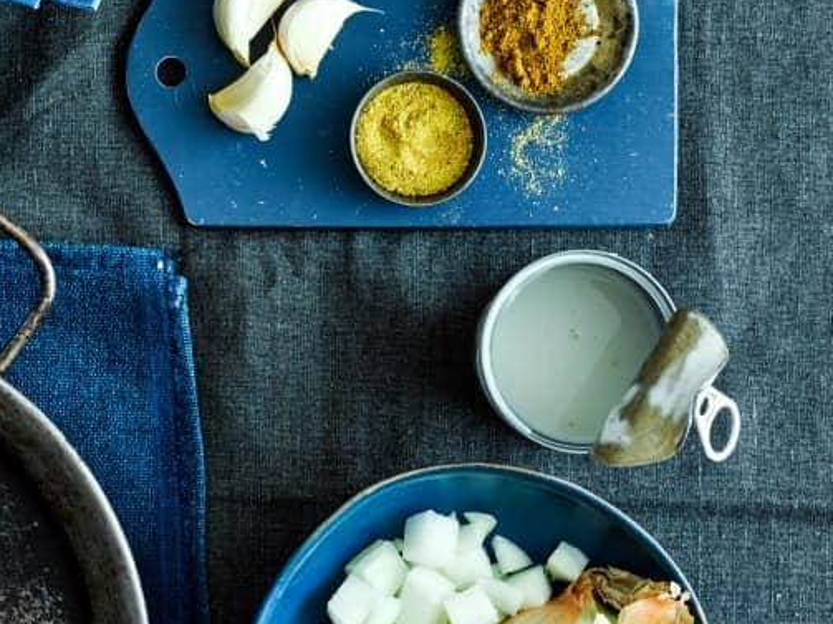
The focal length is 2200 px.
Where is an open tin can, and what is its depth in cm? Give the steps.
Pixel: (603, 360)
Edge pixels: (487, 310), (736, 419)
Size in the image = sqrt((736 - 487)**2 + (419 - 310)**2) = 272 px
Physical size ~ 10.6 cm
Distance from the camera = focal length * physical size / size in the image = 2200 * 10.6 / 272 = 85.7 cm
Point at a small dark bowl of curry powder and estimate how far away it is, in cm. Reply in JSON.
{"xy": [547, 24], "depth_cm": 85.3}
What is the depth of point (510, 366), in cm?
85.6
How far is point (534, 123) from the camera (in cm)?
86.7
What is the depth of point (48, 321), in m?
0.861
